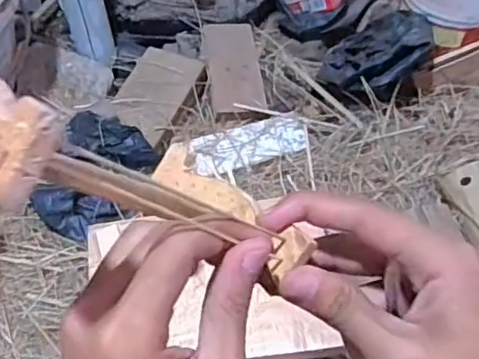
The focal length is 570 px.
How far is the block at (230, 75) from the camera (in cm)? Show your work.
Edges: (224, 24), (241, 115)
Actual size ≈ 18.0 cm
Size in pixels = √((241 − 224)² + (115 − 24)²) = 93 px
Depth = focal length × actual size / size in pixels = 570 × 18.0 / 93 = 110.3 cm
